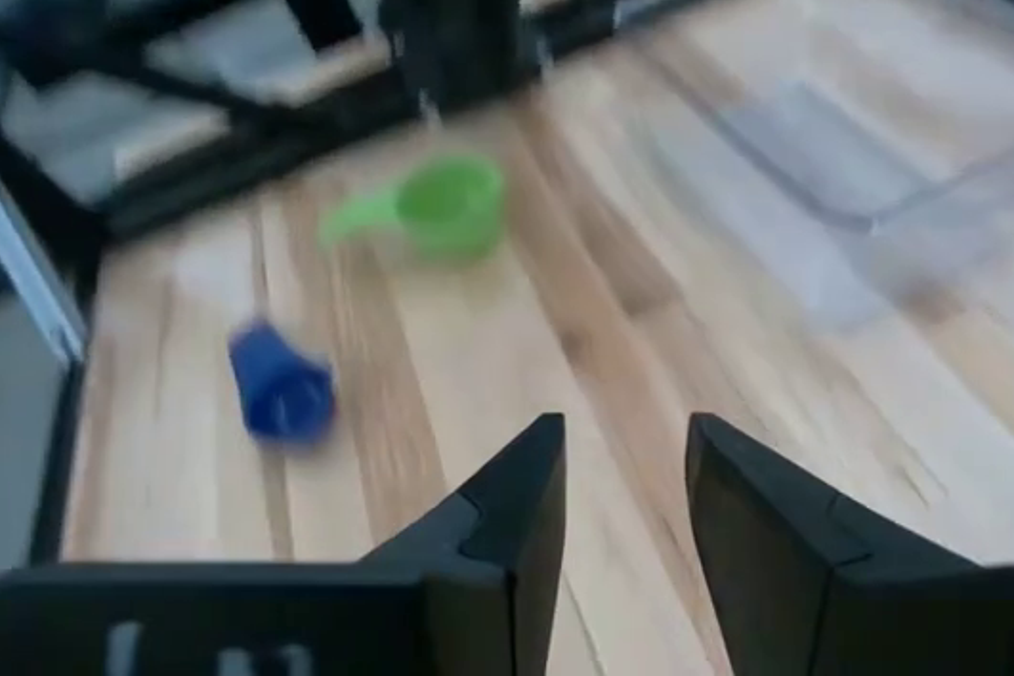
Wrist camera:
Operator: Starting above the blue cup seen at (287, 400), does the gripper need to move right in the image to reach the green cup seen at (440, 205)?
Robot: yes
Operator: Where would you grab the blue cup seen at (287, 400), its right or left side, to pull it in toward the middle of the image?
Robot: right
